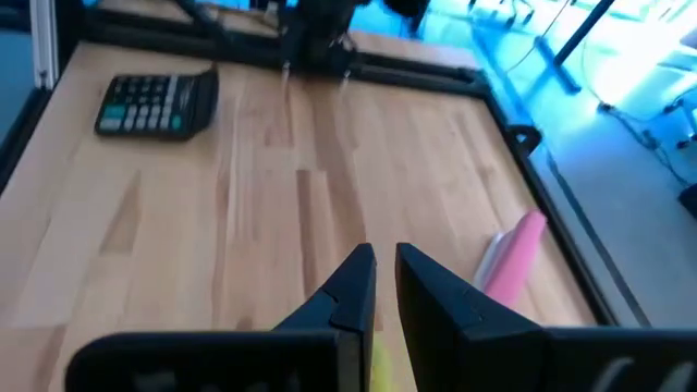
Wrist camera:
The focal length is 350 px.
Judging by eye, the pink oblong block is 43.6 centimeters from the camera.
In reality, the black calculator is 14.5 centimeters wide.
In the real scene, the pink oblong block at (512, 253) and the black calculator at (158, 103) are separated by 50.1 centimeters, point to point.
